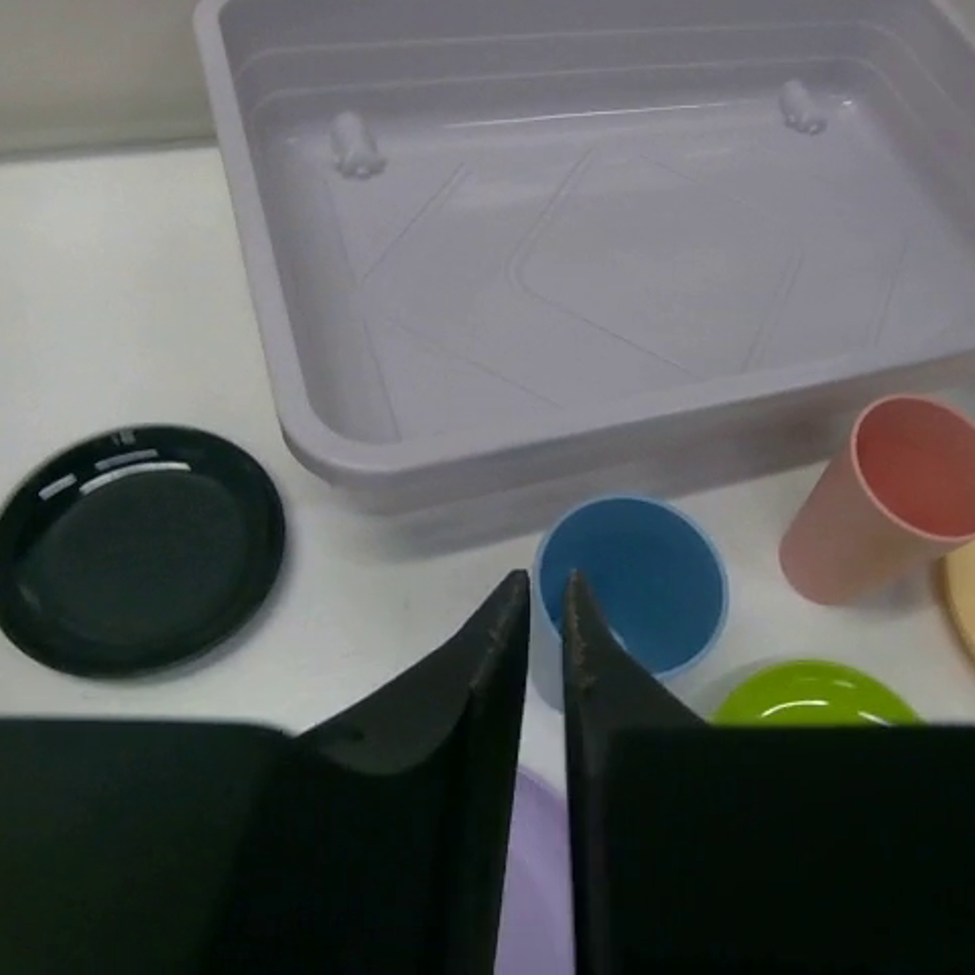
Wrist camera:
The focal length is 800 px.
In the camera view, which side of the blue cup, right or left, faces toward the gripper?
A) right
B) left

B) left

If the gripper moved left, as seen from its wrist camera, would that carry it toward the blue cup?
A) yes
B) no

B) no

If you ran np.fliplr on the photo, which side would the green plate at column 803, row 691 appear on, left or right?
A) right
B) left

B) left

